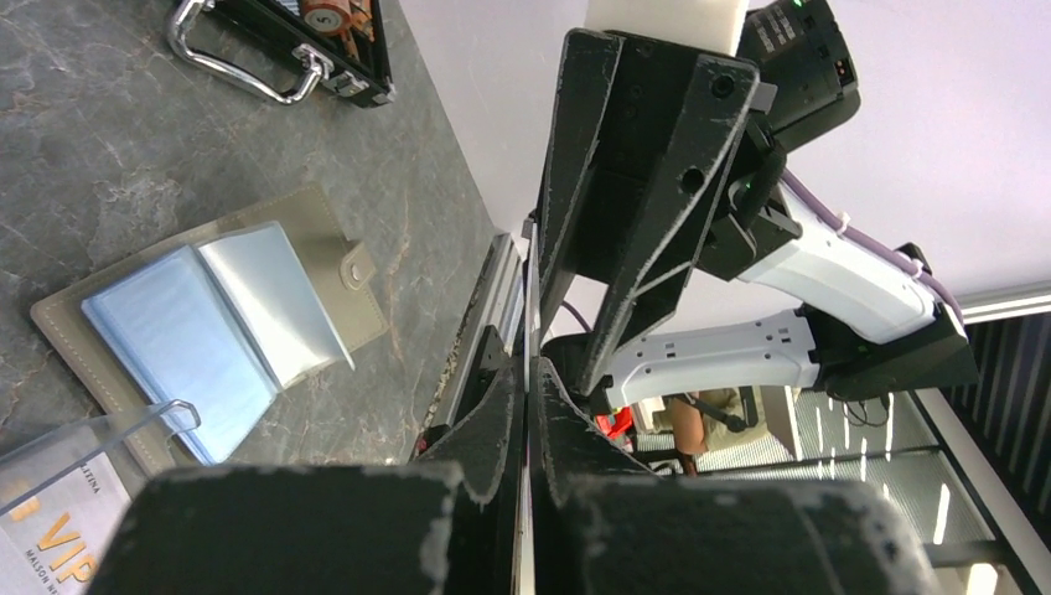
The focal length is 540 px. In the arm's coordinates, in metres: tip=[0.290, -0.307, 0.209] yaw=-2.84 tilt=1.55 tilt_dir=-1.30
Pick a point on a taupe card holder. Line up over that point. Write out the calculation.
Taupe card holder: pixel (337, 260)
Going straight down, the gripper lands at: (88, 463)
Error right in the image ~ 0.052 m
Error up in the image ~ 0.134 m
Image right, in the arm's axes = (cos(yaw), sin(yaw)) = (cos(-2.84), sin(-2.84)) = (-0.955, -0.297)
Image up, in the arm's axes = (-sin(yaw), cos(yaw)) = (0.297, -0.955)
Move = error right * image right + error up * image up = 0.052 * (-0.955, -0.297) + 0.134 * (0.297, -0.955) = (-0.010, -0.143) m
New position = tip + move = (0.290, -0.307) + (-0.010, -0.143) = (0.280, -0.450) m
Length of the move = sqrt((-0.010)**2 + (-0.143)**2) = 0.143 m
Lined up to begin with (within 0.02 m)? 0.143 >= 0.02, so no
